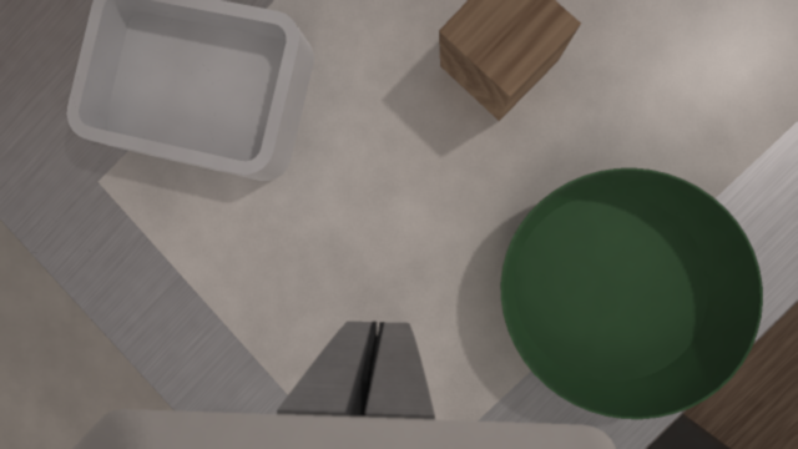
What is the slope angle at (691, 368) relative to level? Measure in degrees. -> 63 deg
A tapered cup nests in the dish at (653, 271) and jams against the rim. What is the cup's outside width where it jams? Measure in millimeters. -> 118 millimeters
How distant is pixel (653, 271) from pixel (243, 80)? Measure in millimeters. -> 251 millimeters
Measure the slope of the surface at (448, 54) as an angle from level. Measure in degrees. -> 90 deg
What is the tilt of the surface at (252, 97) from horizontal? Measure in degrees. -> 0 deg
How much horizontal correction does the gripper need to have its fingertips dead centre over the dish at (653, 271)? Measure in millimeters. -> 107 millimeters
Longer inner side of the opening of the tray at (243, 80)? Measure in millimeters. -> 108 millimeters
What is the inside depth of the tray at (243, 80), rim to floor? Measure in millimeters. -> 21 millimeters
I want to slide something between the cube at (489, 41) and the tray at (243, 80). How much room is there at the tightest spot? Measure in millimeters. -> 74 millimeters
